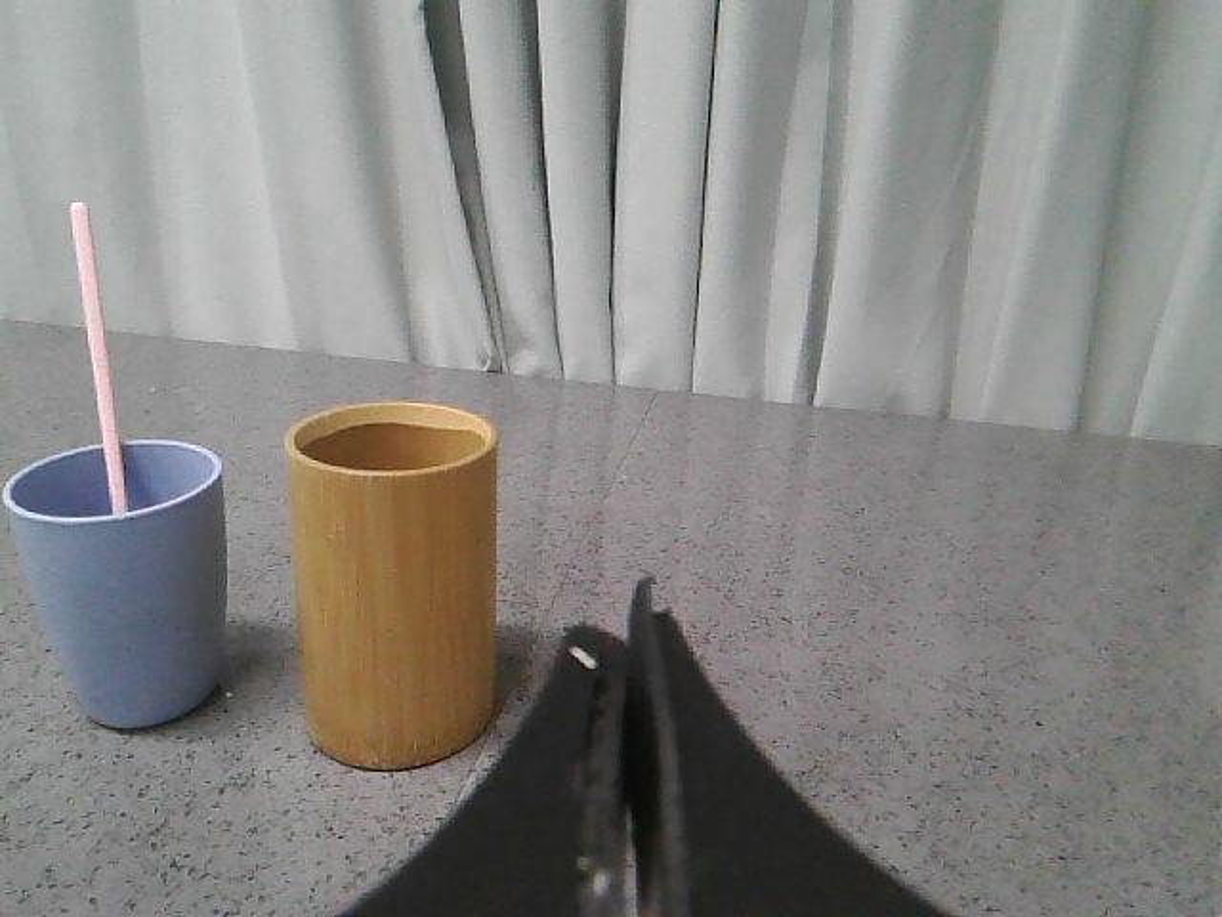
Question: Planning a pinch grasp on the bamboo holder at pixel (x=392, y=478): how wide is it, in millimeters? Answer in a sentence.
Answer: The true width of the bamboo holder at pixel (x=392, y=478) is 76 millimeters.

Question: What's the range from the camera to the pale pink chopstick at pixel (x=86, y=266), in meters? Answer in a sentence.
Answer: Looking through the camera, the pale pink chopstick at pixel (x=86, y=266) is about 0.370 meters away.

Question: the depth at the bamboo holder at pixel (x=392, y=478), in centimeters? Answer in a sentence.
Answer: The bamboo holder at pixel (x=392, y=478) has a depth from the camera of 33.7 centimeters.

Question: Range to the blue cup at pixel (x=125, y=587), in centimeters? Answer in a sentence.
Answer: The blue cup at pixel (x=125, y=587) appears at a camera distance of 36.4 centimeters.

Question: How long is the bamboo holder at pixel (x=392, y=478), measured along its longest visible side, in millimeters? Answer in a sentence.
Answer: Along its longest axis, the bamboo holder at pixel (x=392, y=478) measures 149 millimeters.

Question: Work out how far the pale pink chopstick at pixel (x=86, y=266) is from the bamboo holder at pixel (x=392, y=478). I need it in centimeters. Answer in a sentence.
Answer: The bamboo holder at pixel (x=392, y=478) lies at a distance from the pale pink chopstick at pixel (x=86, y=266) of about 15.3 centimeters.

